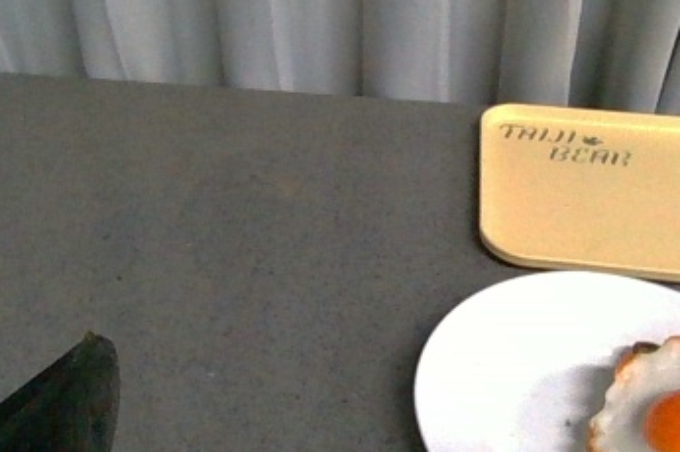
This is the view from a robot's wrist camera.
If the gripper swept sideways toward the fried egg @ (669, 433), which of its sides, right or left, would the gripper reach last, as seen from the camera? right
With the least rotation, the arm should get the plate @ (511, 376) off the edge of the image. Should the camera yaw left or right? left
